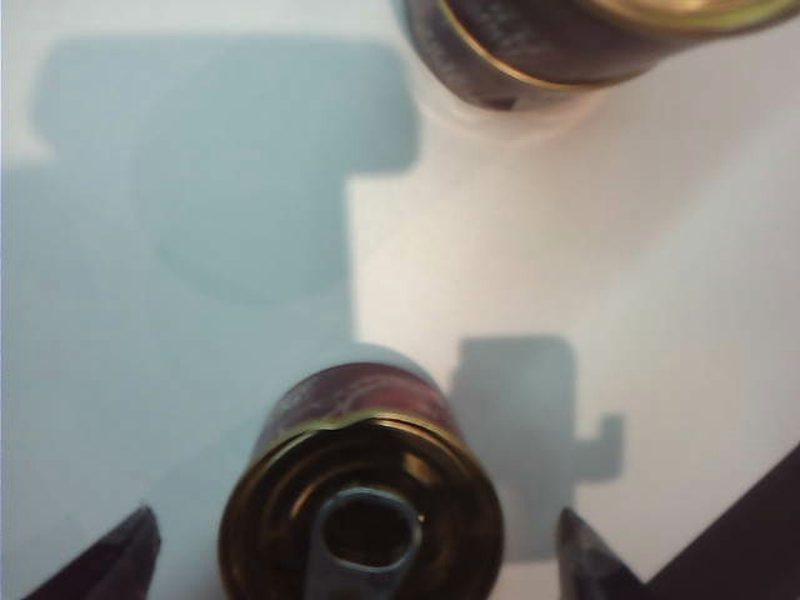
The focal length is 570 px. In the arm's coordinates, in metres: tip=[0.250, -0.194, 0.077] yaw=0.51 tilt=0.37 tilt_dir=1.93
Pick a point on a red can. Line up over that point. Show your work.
Red can: pixel (361, 499)
Going straight down, the gripper lands at: (357, 494)
Offset right in the picture ≈ 0.001 m
Offset up in the picture ≈ 0.000 m
Picture right, in the arm's axes = (cos(yaw), sin(yaw)) = (cos(0.51), sin(0.51)) = (0.873, 0.488)
Picture up, in the arm's axes = (-sin(yaw), cos(yaw)) = (-0.488, 0.873)
Move = offset right × picture right + offset up × picture up = 0.001 × (0.873, 0.488) + 0.000 × (-0.488, 0.873) = (0.001, 0.000) m
New position = tip + move = (0.250, -0.194) + (0.001, 0.000) = (0.251, -0.194) m
Length of the move = √(0.001² + 0.000²) = 0.001 m
Lined up to begin with (within 0.02 m)? 0.001 < 0.02, so yes
